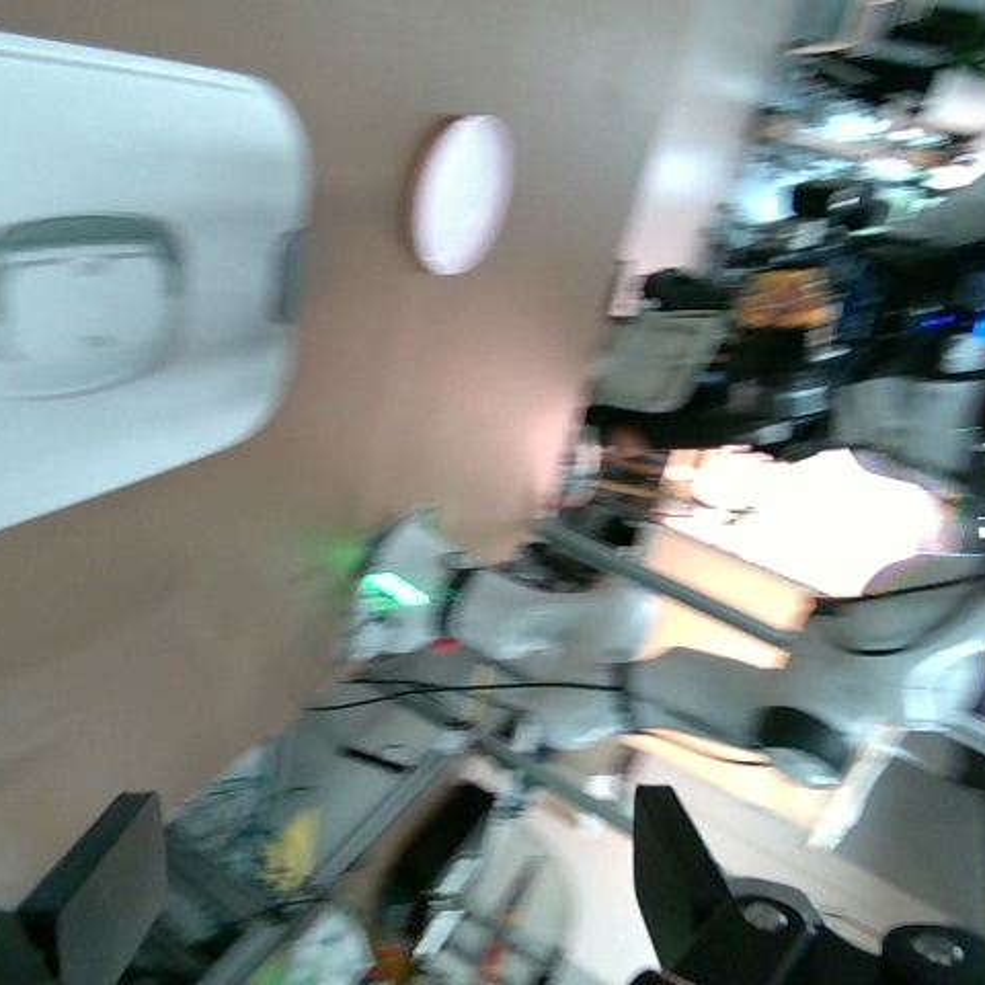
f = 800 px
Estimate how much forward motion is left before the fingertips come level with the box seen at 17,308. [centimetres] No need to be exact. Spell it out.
Twenty-four centimetres
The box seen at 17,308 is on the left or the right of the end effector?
Left
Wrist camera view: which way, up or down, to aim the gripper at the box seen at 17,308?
Up
